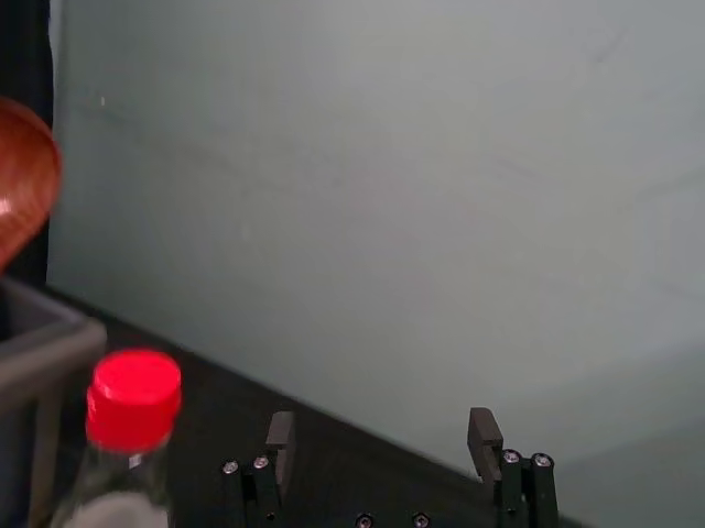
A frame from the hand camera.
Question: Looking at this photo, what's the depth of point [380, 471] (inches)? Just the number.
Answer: 15.2

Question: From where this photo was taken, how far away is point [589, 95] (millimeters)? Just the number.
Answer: 572

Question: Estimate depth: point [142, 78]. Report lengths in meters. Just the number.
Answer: 0.734

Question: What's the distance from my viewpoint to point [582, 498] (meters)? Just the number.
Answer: 0.715

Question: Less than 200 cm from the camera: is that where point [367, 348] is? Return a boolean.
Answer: True

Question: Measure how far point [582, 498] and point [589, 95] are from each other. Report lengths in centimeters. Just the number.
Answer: 63.7

